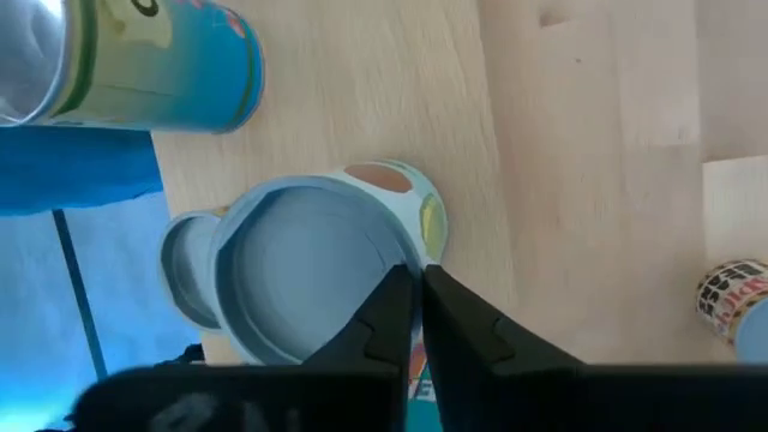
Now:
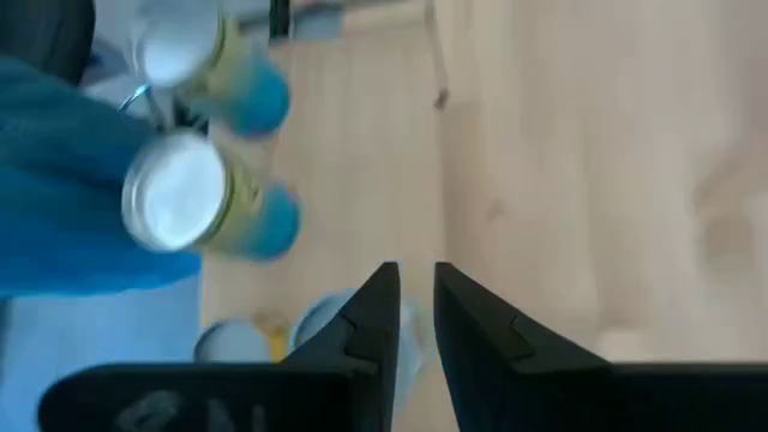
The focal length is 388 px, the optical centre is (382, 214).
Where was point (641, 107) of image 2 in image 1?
out of view
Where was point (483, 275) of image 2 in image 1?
[533, 114]
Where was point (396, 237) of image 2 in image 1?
[404, 63]
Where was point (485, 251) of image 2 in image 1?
[535, 80]
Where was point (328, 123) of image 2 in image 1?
out of view
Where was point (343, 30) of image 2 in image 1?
out of view
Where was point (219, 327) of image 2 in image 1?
[185, 228]
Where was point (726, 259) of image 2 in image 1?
out of view
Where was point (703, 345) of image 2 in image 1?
out of view
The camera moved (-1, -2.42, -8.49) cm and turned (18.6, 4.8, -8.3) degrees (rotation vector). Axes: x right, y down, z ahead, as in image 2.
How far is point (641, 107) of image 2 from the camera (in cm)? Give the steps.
In image 1: out of view, so can't triangulate
Estimated depth ≈ 38.5 cm
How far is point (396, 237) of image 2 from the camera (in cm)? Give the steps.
In image 1: (404, 63)
Lens distortion: small
Corrected for the turn = (404, 63) rotated by (-18.6, -4.8, 8.3) degrees = (382, 198)
Parallax in y = 198 - 237 = -39 px
Pixels from centre = 198 - 214 = -16 px
Depth = (focal length × move down - pixels from centre × move ahead) / parallax = (388 × (-2.42) - (-16) × (-8.49)) / (-39) = (-938.96 - 135.84) / (-39) = -1074.8 / (-39) = 27.6 cm
